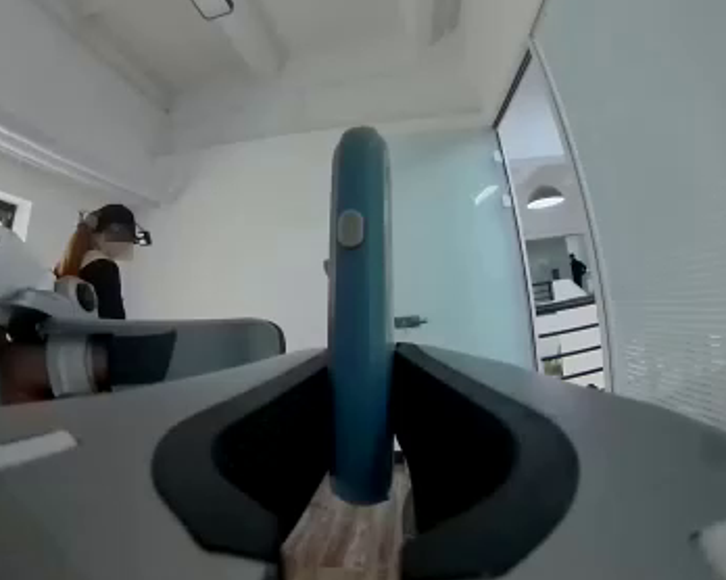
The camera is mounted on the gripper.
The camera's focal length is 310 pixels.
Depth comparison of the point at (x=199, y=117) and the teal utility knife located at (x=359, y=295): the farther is the point at (x=199, y=117).
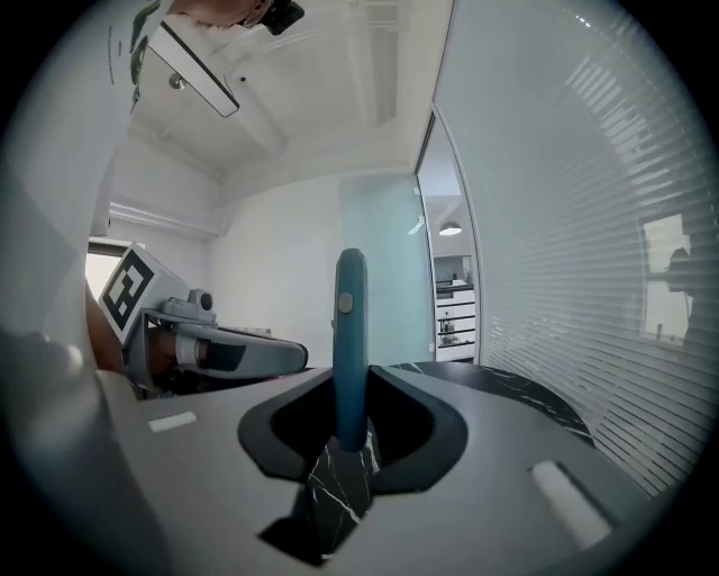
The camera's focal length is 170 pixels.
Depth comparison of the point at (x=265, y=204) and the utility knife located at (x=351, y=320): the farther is the point at (x=265, y=204).
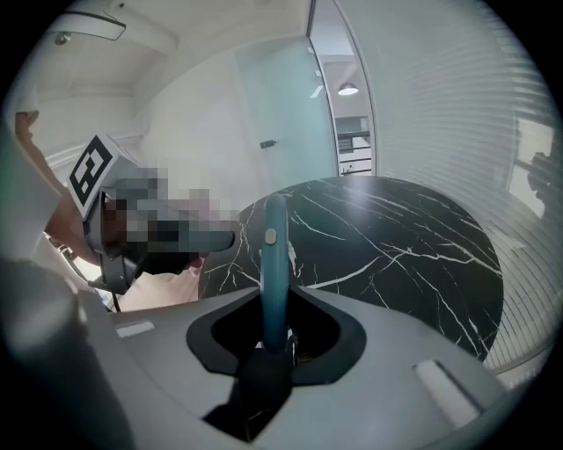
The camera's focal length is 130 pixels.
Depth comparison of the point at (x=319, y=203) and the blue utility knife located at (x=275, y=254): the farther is the point at (x=319, y=203).
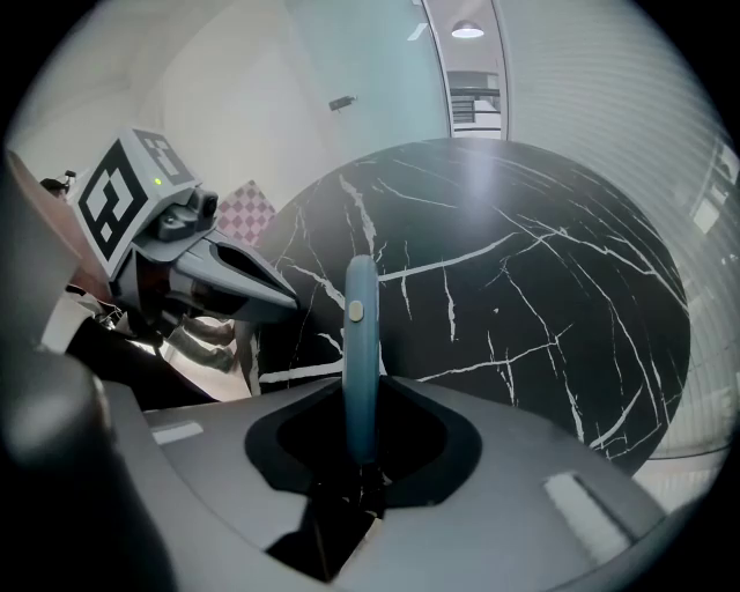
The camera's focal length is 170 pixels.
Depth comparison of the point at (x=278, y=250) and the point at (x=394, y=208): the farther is the point at (x=278, y=250).
